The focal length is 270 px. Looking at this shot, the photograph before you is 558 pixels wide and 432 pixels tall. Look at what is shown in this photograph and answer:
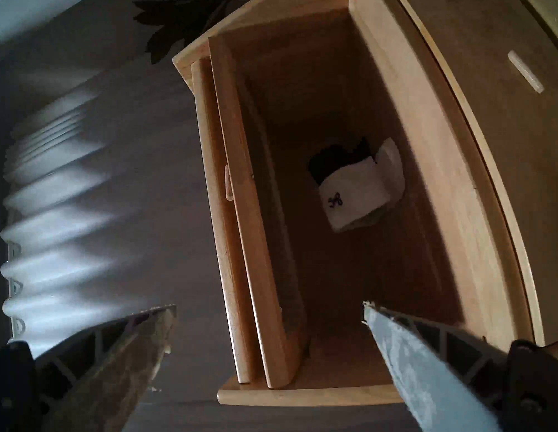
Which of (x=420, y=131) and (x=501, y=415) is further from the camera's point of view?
(x=420, y=131)

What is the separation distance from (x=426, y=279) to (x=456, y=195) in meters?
0.13

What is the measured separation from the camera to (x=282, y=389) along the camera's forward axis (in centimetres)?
19.7

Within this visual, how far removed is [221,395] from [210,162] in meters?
0.23

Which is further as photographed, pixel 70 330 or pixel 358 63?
pixel 70 330

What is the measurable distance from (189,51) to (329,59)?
18.8 centimetres

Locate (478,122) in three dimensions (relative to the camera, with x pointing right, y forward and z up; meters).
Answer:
(0.133, 0.166, 0.064)

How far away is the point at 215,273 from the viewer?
1109mm

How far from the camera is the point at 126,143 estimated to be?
4.473 ft

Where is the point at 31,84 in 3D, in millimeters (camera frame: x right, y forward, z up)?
(-1577, 1412, 868)

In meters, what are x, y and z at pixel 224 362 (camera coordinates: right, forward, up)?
(-0.215, 1.004, -0.579)

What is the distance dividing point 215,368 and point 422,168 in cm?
107.2

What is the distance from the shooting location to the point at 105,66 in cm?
150.6

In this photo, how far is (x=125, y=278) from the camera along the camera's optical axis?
1197 mm

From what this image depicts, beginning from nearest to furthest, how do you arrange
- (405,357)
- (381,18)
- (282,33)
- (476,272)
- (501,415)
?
(501,415)
(405,357)
(476,272)
(381,18)
(282,33)

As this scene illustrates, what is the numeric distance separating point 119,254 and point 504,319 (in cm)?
142.3

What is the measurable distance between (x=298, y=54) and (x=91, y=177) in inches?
57.35

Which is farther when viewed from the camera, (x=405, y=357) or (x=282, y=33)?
(x=282, y=33)

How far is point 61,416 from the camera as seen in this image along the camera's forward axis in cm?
4.4

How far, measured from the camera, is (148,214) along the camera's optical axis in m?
1.25

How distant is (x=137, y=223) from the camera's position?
1250 mm

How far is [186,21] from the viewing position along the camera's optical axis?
111.1 centimetres

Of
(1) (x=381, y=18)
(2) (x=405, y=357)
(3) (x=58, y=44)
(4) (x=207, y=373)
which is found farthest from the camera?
(3) (x=58, y=44)
